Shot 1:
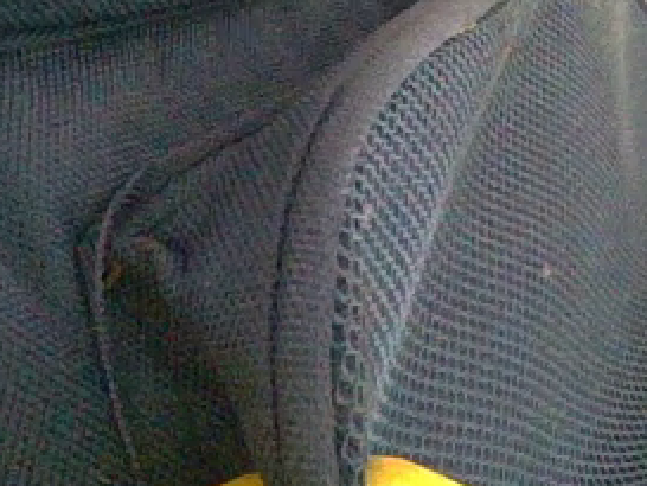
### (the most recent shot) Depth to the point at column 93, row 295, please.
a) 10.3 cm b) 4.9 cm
a) 10.3 cm

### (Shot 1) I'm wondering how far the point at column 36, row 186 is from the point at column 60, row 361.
2.0 cm

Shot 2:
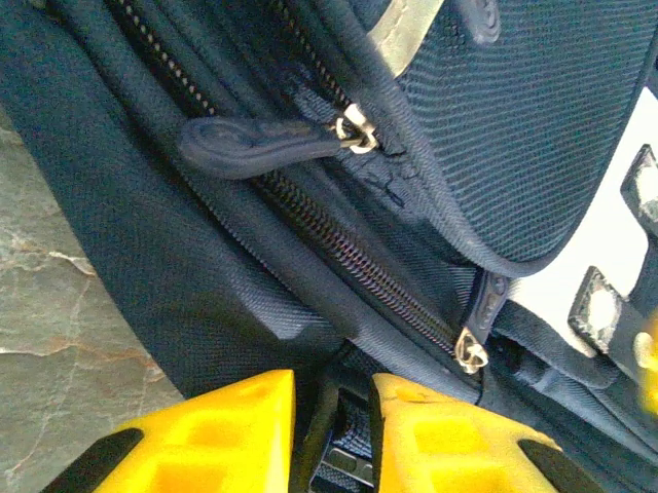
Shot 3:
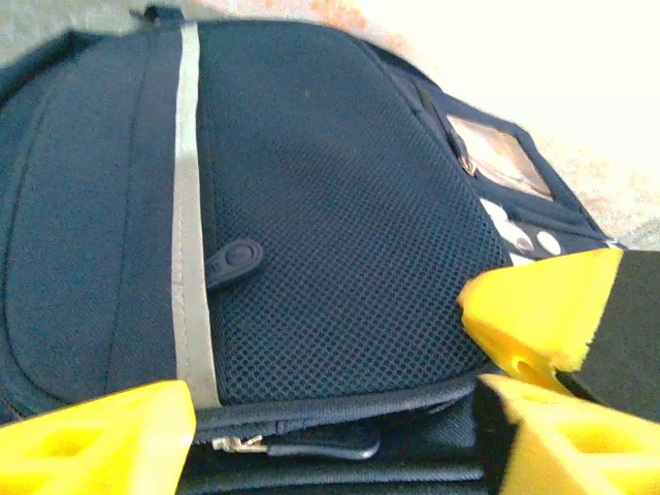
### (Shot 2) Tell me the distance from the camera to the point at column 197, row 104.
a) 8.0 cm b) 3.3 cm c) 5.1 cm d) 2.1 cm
a) 8.0 cm

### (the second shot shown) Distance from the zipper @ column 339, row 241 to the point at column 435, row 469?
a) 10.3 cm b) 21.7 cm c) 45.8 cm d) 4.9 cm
d) 4.9 cm

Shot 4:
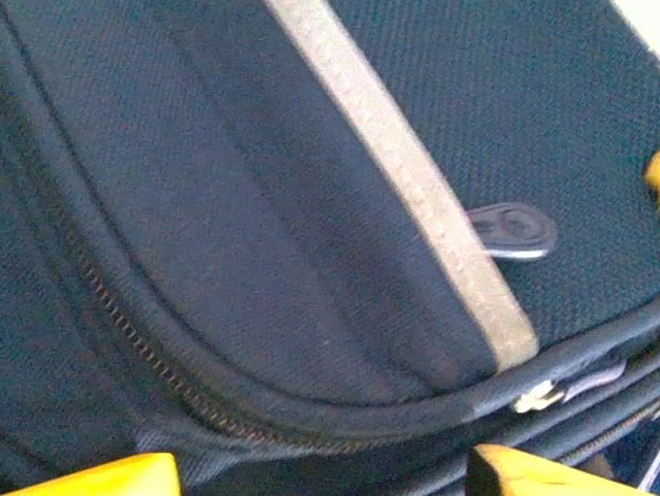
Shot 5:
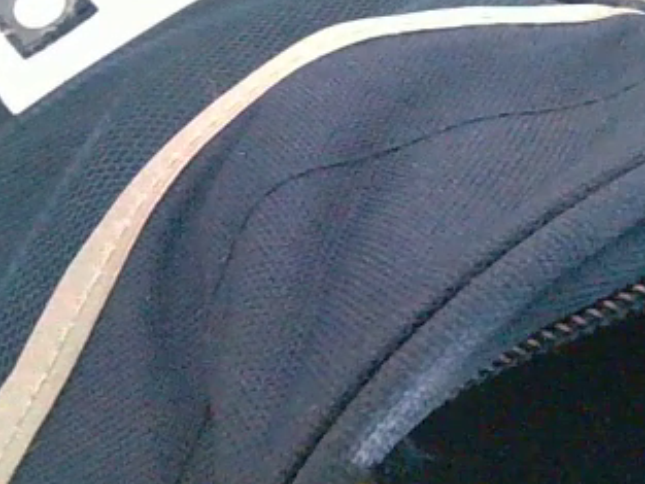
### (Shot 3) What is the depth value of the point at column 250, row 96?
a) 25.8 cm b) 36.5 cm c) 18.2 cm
c) 18.2 cm

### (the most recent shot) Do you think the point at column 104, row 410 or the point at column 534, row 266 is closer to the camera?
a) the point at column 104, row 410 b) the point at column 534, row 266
b) the point at column 534, row 266

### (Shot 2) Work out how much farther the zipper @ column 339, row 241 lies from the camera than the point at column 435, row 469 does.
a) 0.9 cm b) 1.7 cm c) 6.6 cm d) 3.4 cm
d) 3.4 cm

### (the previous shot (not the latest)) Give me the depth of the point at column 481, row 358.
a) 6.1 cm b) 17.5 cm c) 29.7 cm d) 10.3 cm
d) 10.3 cm

